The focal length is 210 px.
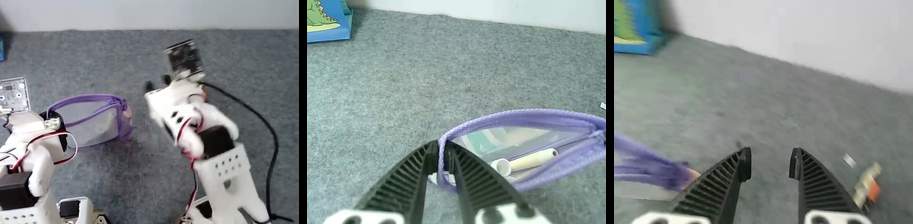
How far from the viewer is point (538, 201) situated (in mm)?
292

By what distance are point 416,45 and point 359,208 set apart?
1.272ft

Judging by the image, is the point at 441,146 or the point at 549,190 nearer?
the point at 441,146

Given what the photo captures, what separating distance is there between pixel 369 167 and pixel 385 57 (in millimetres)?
210

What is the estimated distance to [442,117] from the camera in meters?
0.355

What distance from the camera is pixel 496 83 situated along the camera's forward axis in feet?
1.293

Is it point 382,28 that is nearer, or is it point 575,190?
point 575,190

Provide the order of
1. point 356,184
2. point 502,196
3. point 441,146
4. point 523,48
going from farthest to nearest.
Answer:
1. point 523,48
2. point 356,184
3. point 441,146
4. point 502,196

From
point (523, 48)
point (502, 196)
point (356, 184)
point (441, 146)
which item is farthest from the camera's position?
point (523, 48)

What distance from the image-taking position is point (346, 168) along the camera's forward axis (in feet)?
1.018

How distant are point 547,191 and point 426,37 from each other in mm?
353

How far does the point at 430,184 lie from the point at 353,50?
0.973 feet

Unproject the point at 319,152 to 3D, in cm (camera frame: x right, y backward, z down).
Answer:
(-19.8, -31.7, 6.3)

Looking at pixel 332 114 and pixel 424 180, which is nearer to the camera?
pixel 424 180

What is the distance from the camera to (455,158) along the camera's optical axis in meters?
0.114

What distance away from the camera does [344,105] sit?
355 mm

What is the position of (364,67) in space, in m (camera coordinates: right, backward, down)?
(-0.163, -0.397, -0.080)

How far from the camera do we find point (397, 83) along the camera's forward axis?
1.265ft

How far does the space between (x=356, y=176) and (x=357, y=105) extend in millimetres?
118

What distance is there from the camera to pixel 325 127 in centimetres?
33.5

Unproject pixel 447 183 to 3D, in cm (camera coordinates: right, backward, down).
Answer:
(-0.3, -13.1, 4.5)

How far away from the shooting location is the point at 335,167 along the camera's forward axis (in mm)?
311

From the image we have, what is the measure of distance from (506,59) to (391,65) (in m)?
0.225
